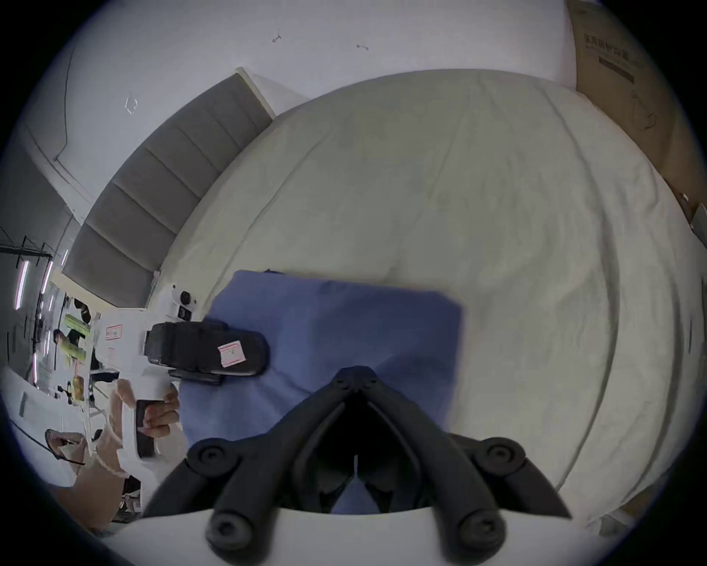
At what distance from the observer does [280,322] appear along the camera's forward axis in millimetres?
199

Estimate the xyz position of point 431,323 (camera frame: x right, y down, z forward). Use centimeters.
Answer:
(6.0, 3.1, 15.1)

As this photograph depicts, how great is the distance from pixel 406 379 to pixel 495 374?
67 millimetres

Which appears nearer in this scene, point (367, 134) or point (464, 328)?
point (464, 328)

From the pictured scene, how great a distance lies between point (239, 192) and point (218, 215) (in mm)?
77

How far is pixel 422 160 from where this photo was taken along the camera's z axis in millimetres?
240

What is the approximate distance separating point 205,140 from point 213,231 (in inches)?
22.24

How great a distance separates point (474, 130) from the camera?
0.235m

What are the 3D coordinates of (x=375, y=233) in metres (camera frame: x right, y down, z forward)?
(0.023, -0.051, 0.213)

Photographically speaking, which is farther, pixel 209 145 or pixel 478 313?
pixel 209 145

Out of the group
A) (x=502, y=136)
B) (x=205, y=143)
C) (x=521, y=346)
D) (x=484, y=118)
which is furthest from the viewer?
(x=205, y=143)

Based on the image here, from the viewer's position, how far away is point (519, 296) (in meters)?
0.134

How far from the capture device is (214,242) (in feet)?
1.183

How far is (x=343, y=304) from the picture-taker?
17.9 centimetres

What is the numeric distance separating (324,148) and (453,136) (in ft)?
0.791

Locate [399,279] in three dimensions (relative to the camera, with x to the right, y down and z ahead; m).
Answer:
(0.040, -0.003, 0.181)

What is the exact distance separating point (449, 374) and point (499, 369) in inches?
1.52

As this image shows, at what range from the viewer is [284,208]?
0.302 metres

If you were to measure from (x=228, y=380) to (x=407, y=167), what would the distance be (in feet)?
1.096

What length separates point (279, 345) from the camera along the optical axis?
190 millimetres

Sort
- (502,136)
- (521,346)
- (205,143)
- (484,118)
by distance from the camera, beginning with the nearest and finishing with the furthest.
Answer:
1. (521,346)
2. (502,136)
3. (484,118)
4. (205,143)

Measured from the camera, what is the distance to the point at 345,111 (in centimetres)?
44.2

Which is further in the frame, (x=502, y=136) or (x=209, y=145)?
(x=209, y=145)
